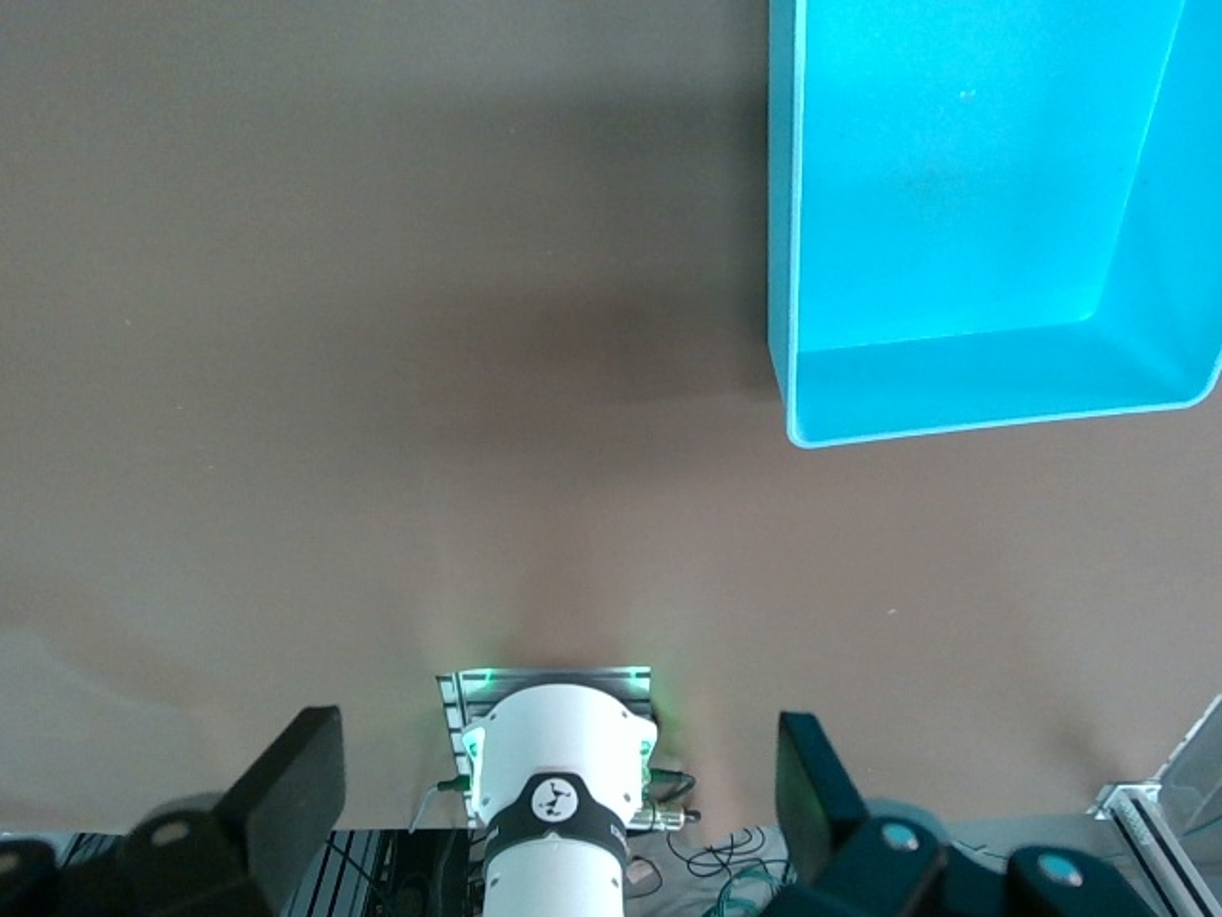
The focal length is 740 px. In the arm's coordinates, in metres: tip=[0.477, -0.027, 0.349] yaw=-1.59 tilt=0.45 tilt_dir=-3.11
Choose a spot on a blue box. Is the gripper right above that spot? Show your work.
Blue box: at (995, 172)
Going straight down, the gripper lands at: (575, 252)
Error right in the picture ~ 0.251 m
Error up in the picture ~ 0.047 m
Picture right, in the arm's axes = (cos(yaw), sin(yaw)) = (cos(-1.59), sin(-1.59)) = (-0.019, -1.000)
Picture up, in the arm's axes = (-sin(yaw), cos(yaw)) = (1.000, -0.019)
Move = error right * picture right + error up * picture up = 0.251 * (-0.019, -1.000) + 0.047 * (1.000, -0.019) = (0.042, -0.252) m
Goal = tip + move = (0.477, -0.027) + (0.042, -0.252) = (0.519, -0.279) m
Distance to move = sqrt(0.042**2 + (-0.252)**2) = 0.255 m
Lined up (within 0.02 m)? 0.255 >= 0.02, so no
